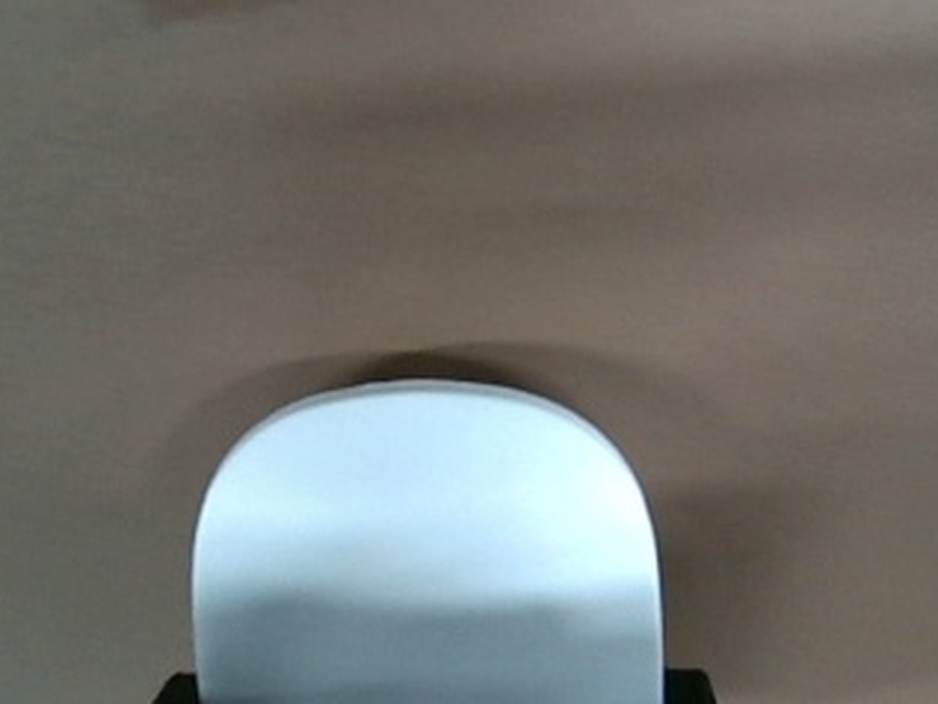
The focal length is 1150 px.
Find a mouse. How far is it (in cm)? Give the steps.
Pixel: (427, 581)
Edge pixels: (199, 683), (661, 683)
Size in the image = 661 - 199 = 462 px
Physical size ~ 5.9 cm
Depth = focal length * physical size / size in the image = 1150 * 5.9 / 462 = 14.7 cm
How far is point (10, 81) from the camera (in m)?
0.131
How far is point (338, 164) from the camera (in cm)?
13.5
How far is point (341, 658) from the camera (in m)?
0.146
